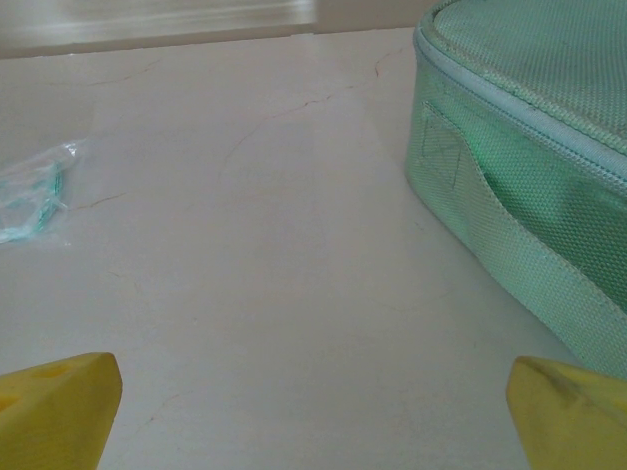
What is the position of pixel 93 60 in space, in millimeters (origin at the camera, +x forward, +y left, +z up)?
(399, 227, 180)

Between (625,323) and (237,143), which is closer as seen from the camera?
(625,323)

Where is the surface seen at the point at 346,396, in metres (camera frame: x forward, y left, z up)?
(0.161, -0.014, -0.066)

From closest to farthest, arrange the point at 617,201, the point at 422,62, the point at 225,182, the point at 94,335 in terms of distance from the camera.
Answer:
1. the point at 617,201
2. the point at 422,62
3. the point at 94,335
4. the point at 225,182

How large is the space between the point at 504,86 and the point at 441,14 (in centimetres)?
5.8

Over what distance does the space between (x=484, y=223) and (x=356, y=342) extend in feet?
0.250

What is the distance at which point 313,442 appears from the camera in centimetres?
15.1

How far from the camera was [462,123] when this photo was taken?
0.165 metres

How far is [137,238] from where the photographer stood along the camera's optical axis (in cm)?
23.1

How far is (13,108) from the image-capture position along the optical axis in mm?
352

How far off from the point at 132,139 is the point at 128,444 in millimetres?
221

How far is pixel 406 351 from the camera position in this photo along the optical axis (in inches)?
6.70

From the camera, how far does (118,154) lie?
0.287 meters

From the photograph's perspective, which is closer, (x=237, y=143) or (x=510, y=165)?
(x=510, y=165)

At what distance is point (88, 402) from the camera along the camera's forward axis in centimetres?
8.2

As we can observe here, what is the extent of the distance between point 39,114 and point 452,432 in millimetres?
395

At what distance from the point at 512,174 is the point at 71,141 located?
12.34 inches

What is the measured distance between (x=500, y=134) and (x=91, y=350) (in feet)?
0.667

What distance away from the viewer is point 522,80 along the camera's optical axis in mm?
134

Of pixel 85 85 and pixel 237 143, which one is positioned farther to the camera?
pixel 85 85

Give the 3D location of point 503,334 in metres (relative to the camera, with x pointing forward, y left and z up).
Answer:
(0.170, -0.082, -0.043)

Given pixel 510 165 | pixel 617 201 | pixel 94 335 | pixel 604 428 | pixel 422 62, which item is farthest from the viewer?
pixel 94 335

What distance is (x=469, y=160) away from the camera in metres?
0.168
